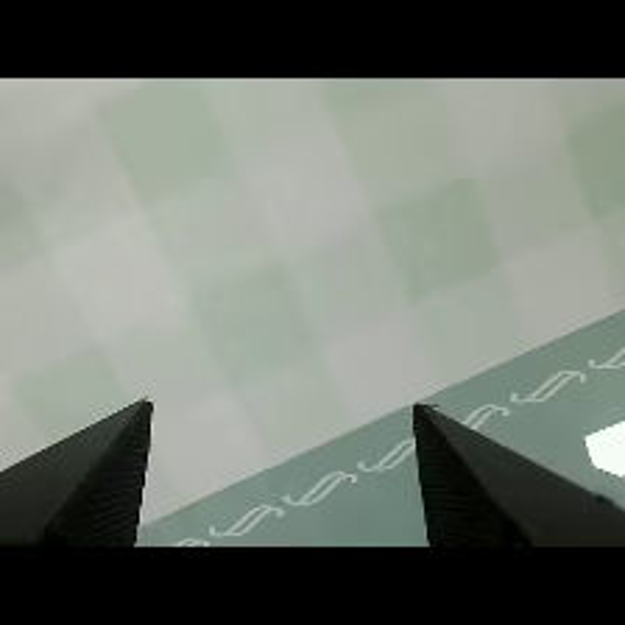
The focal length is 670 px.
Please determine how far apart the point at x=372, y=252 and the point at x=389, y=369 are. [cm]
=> 4.9 centimeters
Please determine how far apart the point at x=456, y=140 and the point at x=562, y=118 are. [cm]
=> 4.1 centimeters
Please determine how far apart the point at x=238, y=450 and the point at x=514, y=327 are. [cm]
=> 12.4 centimeters
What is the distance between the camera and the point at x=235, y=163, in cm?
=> 24.8 centimeters
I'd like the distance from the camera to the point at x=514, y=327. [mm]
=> 273 millimeters
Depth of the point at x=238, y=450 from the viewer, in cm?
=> 27.8 centimeters
